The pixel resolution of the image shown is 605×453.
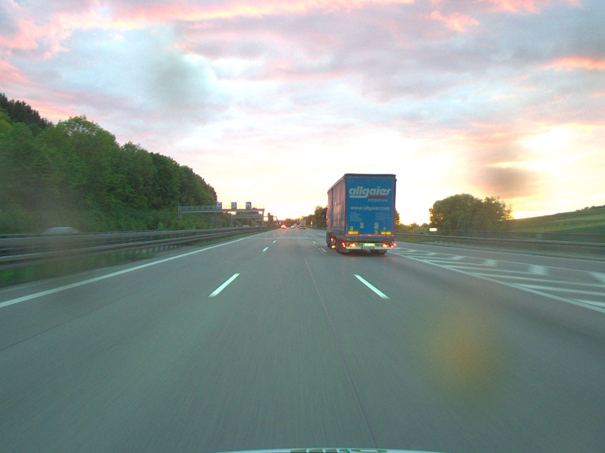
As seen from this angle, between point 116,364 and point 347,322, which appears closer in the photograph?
point 116,364

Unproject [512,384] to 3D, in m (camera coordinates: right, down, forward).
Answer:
(2.05, 1.47, 5.95)

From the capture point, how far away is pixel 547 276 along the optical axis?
18524mm

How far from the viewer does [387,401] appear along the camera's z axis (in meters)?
5.32

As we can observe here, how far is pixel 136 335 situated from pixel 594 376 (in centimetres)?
566

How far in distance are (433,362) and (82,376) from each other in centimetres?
372

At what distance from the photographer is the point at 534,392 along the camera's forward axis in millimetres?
5623

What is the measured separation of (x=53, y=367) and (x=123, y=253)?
22.6 metres

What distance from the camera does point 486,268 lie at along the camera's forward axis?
21.8 metres

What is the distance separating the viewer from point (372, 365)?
21.6 feet

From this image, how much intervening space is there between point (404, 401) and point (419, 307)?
629 centimetres

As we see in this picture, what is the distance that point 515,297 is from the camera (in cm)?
1320

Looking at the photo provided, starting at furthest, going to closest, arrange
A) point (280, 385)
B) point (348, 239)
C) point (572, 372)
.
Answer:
1. point (348, 239)
2. point (572, 372)
3. point (280, 385)

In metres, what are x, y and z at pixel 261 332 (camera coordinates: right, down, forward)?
(-0.58, 1.44, 8.68)

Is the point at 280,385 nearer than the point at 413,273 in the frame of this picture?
Yes

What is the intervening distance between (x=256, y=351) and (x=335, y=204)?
30512 mm

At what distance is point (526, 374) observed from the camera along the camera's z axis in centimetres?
637

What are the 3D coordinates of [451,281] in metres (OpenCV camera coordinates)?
(4.13, 1.44, 16.89)

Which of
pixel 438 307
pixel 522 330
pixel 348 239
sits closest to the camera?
pixel 522 330

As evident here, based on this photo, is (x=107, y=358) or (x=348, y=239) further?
(x=348, y=239)

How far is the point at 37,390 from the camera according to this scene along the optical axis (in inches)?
222

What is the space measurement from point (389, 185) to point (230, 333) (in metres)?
22.0

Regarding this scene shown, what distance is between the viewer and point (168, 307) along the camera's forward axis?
11210 mm
